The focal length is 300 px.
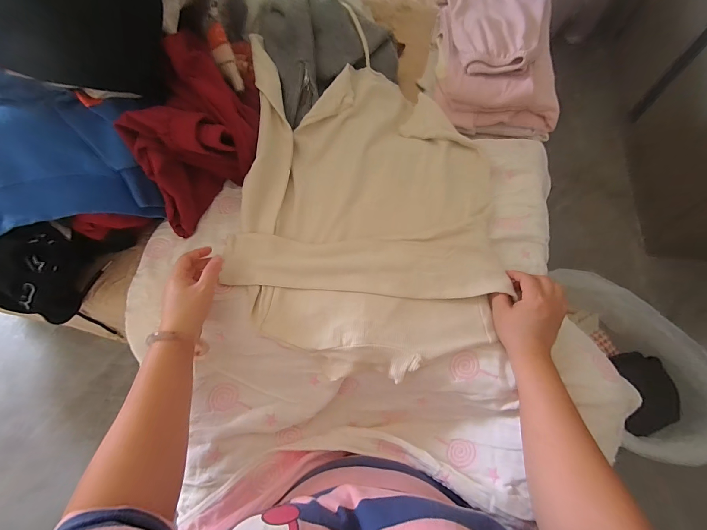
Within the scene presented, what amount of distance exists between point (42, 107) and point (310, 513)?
1.973ft

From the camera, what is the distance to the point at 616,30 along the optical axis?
4.128 feet

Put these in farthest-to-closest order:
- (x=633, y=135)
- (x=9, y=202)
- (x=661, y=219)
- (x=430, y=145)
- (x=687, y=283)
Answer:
(x=633, y=135) → (x=661, y=219) → (x=687, y=283) → (x=430, y=145) → (x=9, y=202)

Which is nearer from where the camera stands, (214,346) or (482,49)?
(214,346)

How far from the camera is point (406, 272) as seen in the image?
458mm

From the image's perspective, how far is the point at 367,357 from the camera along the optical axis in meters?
0.414

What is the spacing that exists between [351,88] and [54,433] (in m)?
1.096

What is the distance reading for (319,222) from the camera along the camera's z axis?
1.678ft

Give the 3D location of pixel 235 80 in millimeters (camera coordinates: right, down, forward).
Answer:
(-199, -310, 511)

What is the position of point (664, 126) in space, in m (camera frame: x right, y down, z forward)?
(0.928, -0.413, 0.908)

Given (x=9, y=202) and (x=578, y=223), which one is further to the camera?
(x=578, y=223)

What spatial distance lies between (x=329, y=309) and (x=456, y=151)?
0.345 meters

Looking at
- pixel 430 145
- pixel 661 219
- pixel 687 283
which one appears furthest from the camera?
pixel 661 219

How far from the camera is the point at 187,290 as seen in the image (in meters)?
0.389

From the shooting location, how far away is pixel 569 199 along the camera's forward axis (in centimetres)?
113.0

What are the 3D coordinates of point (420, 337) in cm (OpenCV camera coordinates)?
(9.3, 10.0, 42.0)

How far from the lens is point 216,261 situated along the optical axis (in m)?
0.430

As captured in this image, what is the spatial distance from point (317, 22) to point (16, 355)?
121.3cm

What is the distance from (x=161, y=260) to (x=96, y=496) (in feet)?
1.004

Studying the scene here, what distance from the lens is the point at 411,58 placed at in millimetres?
683

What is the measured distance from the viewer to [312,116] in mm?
544

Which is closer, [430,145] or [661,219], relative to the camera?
[430,145]

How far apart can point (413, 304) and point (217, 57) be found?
0.498 m
